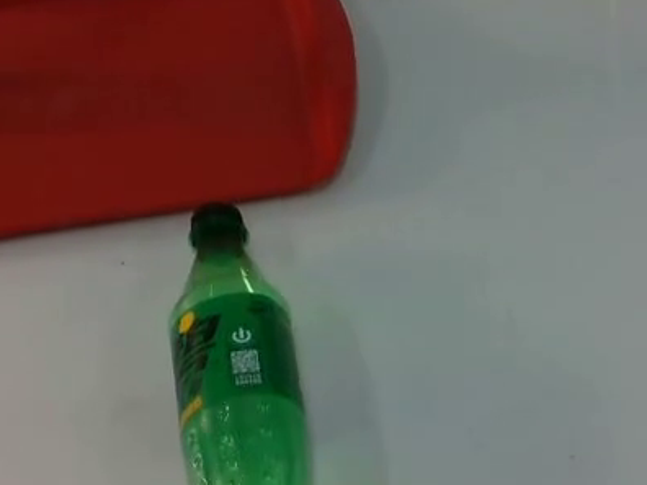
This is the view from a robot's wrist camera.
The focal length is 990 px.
(1) 150 centimeters: is point (577, 131) farther than that from the camera? Return JSON.
Solution: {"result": false}
(2) distance camera point (515, 116)
(in cm) Return JSON.
Solution: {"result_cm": 63.5}
(3) Distance of point (360, 351) from the lens? (in cm) Return JSON.
Solution: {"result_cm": 52.2}
(4) Along the viewing direction, how far away is point (638, 373)? (in cm) Return JSON.
Solution: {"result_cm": 49.4}
(5) nearer the camera? point (35, 72) or point (368, 360)
Return JSON.
Solution: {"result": "point (368, 360)"}
(6) In this picture, how far from the camera is point (348, 214)? (in cm) Return JSON.
Solution: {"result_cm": 59.1}
(7) dist point (577, 131) to point (638, 373)? (in cm) Return JSON.
Solution: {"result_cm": 18.5}
(8) For the log: distance between point (348, 214) and point (360, 351)? (in cm) Return JSON.
Solution: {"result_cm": 10.2}
